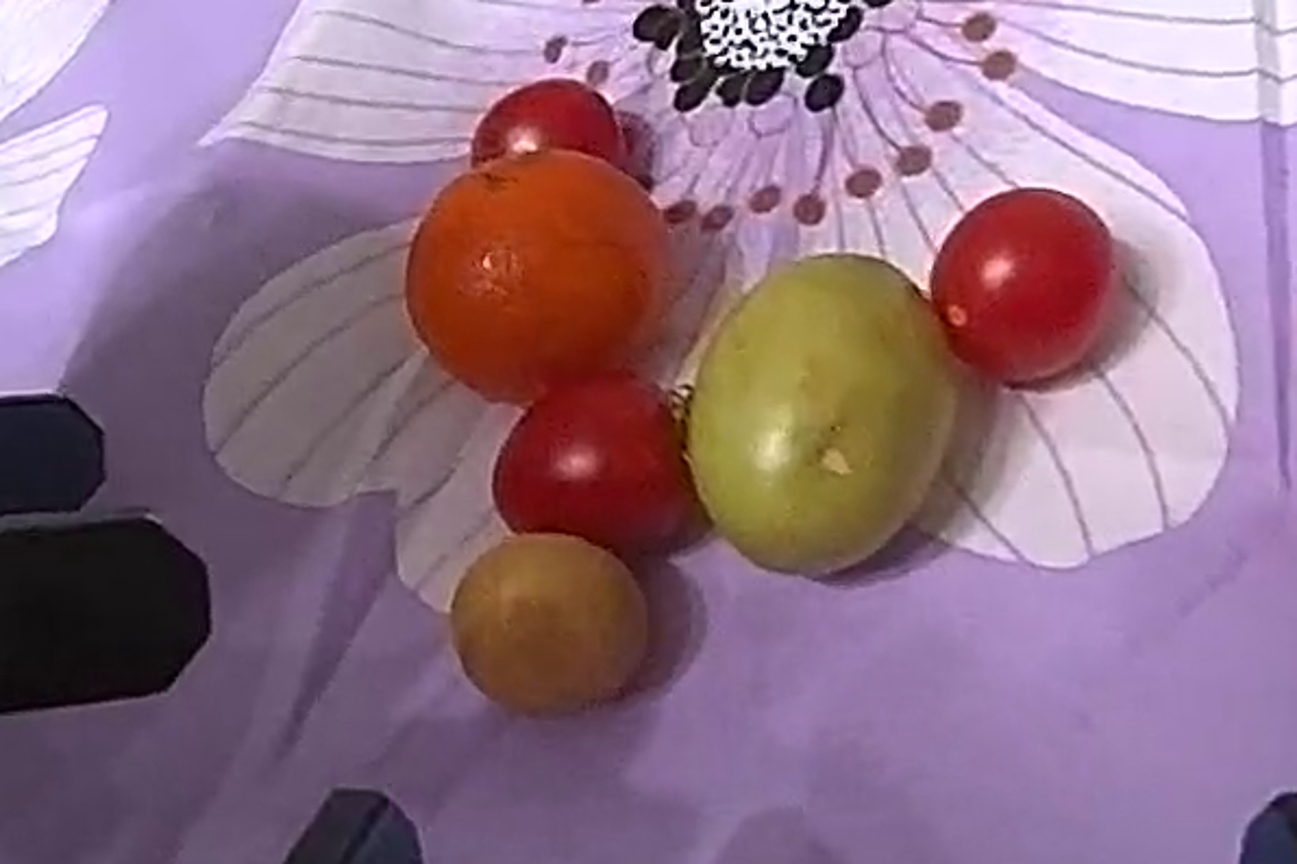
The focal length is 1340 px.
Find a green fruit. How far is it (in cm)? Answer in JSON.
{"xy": [821, 412], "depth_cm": 16.7}
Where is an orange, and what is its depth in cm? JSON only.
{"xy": [542, 255], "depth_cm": 19.2}
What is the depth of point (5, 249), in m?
0.275
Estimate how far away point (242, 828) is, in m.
0.169
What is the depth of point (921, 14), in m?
0.233
